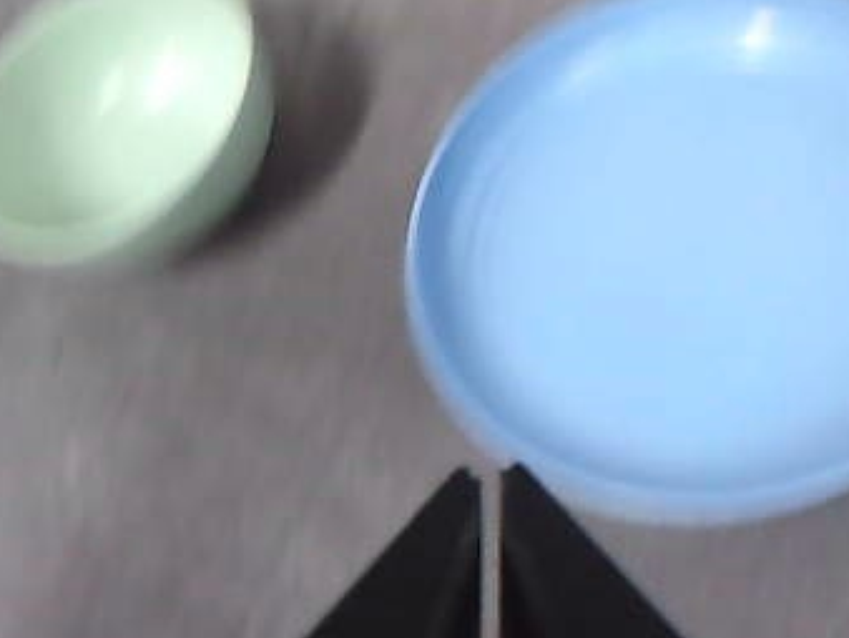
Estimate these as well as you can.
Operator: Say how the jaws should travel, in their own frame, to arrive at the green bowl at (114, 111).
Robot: Left: 16.5 cm, then down: 6.1 cm, then forward: 38.8 cm
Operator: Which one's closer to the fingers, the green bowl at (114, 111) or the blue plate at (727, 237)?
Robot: The blue plate
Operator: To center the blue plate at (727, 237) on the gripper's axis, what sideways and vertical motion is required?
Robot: Right: 8.2 cm, then down: 6.9 cm
